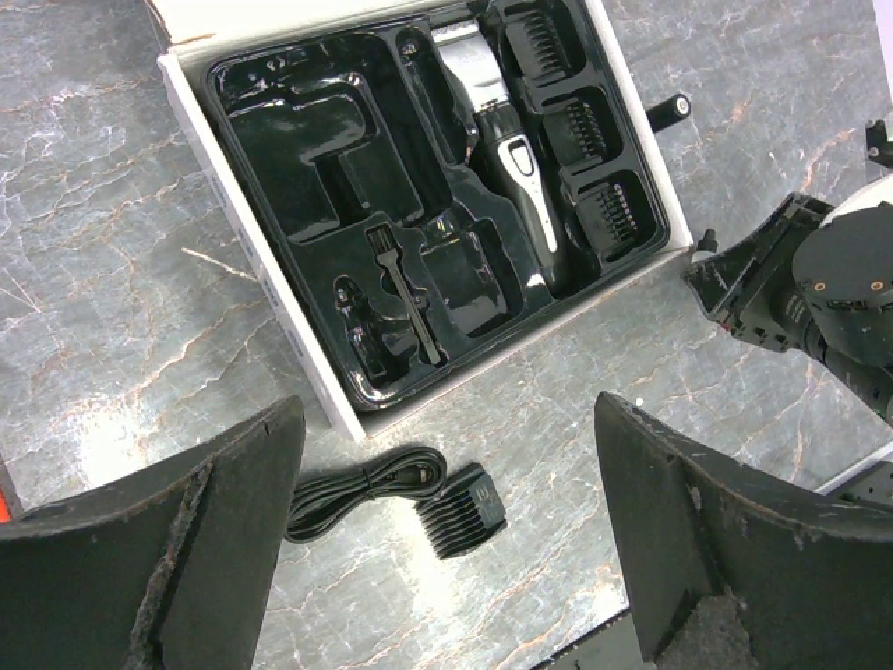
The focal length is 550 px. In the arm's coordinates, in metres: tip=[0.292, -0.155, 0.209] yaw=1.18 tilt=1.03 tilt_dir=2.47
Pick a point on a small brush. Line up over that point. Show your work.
Small brush: pixel (383, 243)
Going straight down, the gripper lands at: (337, 395)
Gap right in the picture ≈ 0.024 m
Gap up in the picture ≈ 0.083 m
Picture right, in the arm's axes = (cos(yaw), sin(yaw)) = (cos(1.18), sin(1.18)) = (0.381, 0.925)
Picture up, in the arm's axes = (-sin(yaw), cos(yaw)) = (-0.925, 0.381)
Move = gap right × picture right + gap up × picture up = 0.024 × (0.381, 0.925) + 0.083 × (-0.925, 0.381) = (-0.068, 0.054) m
Goal = tip + move = (0.292, -0.155) + (-0.068, 0.054) = (0.224, -0.101) m
Distance to move = √((-0.068)² + 0.054²) = 0.087 m
Lined up already (within 0.02 m)? 0.087 ≥ 0.02, so no
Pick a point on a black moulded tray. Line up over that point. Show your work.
Black moulded tray: pixel (345, 129)
Going straight down, the gripper lands at: (337, 395)
Gap right in the picture ≈ 0.011 m
Gap up in the picture ≈ 0.160 m
Picture right, in the arm's axes = (cos(yaw), sin(yaw)) = (cos(1.18), sin(1.18)) = (0.381, 0.925)
Picture up, in the arm's axes = (-sin(yaw), cos(yaw)) = (-0.925, 0.381)
Move = gap right × picture right + gap up × picture up = 0.011 × (0.381, 0.925) + 0.160 × (-0.925, 0.381) = (-0.144, 0.071) m
Goal = tip + move = (0.292, -0.155) + (-0.144, 0.071) = (0.148, -0.084) m
Distance to move = √((-0.144)² + 0.071²) = 0.161 m
Lined up already (within 0.02 m)? 0.161 ≥ 0.02, so no
